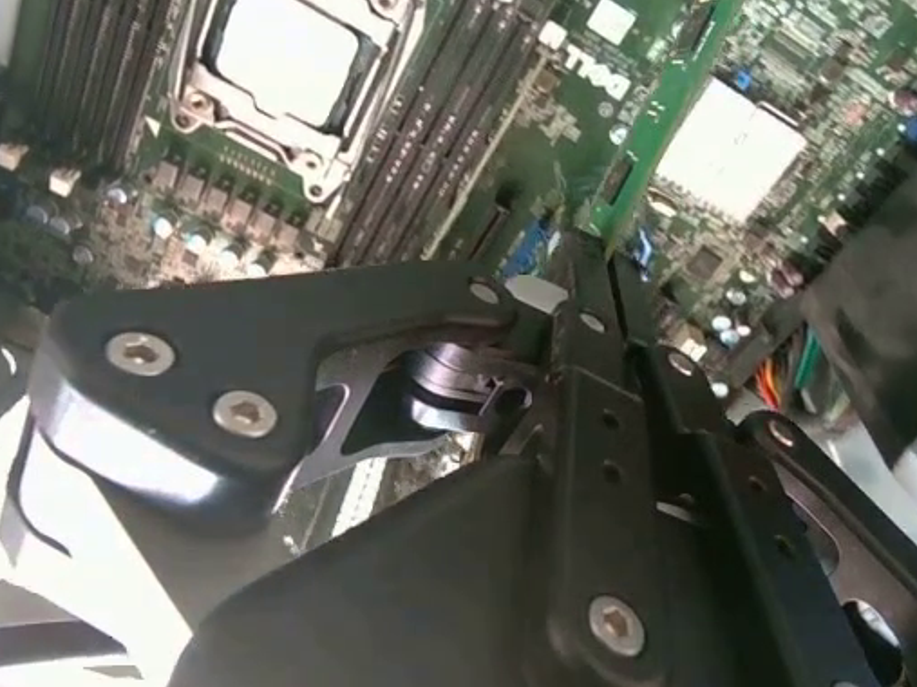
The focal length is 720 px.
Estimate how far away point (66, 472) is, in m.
0.072
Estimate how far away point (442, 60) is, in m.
0.260
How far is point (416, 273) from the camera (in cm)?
11.4
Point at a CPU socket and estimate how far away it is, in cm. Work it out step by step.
Location: (299, 37)
Endpoints: (189, 14), (391, 89)
Size in pixels = √((391 − 189)² + (89 − 14)²) = 215 px
Actual size ≈ 7.5 cm
Depth = focal length × actual size ÷ size in pixels = 720 × 7.5 ÷ 215 = 25.1 cm
